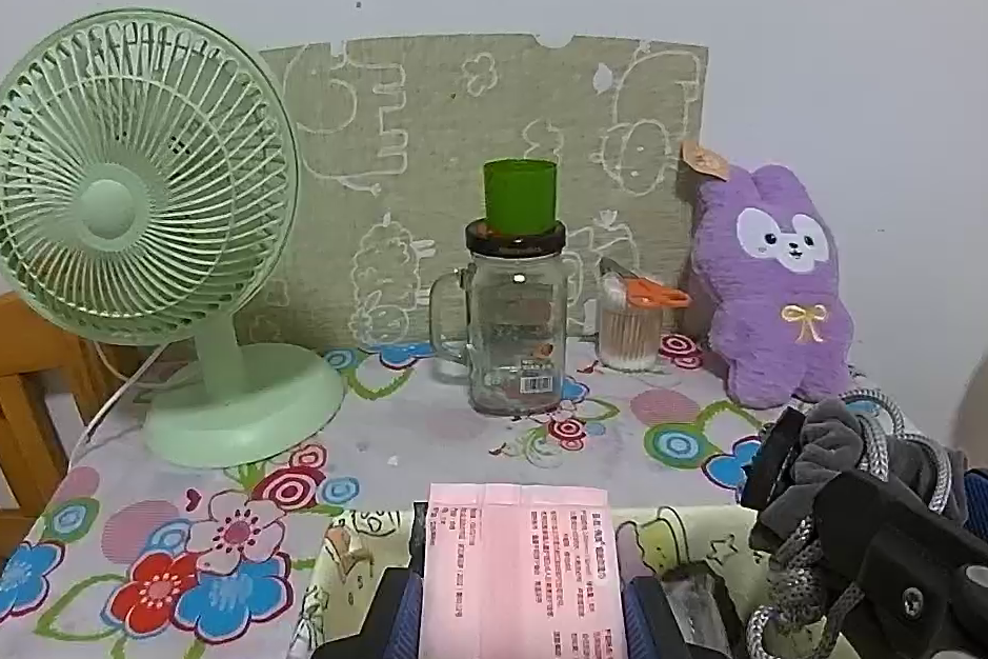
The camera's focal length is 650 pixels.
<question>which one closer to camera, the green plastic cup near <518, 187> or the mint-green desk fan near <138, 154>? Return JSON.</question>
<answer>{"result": "mint-green desk fan"}</answer>
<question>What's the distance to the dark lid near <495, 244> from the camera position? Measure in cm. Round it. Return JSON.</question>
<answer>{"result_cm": 43}</answer>
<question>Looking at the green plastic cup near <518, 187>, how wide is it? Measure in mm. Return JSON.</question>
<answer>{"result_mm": 49}</answer>
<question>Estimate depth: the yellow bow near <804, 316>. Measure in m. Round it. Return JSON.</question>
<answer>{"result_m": 0.49}</answer>
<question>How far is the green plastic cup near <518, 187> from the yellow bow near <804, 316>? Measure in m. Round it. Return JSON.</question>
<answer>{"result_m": 0.25}</answer>
